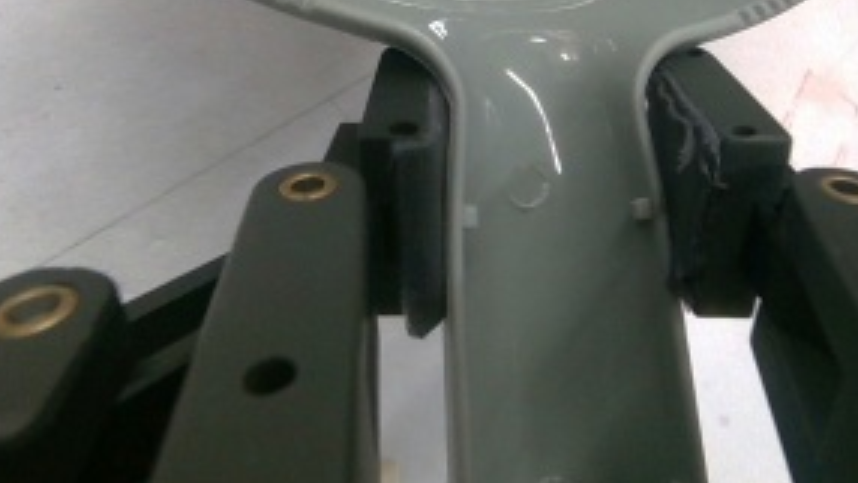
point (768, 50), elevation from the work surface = 0 cm
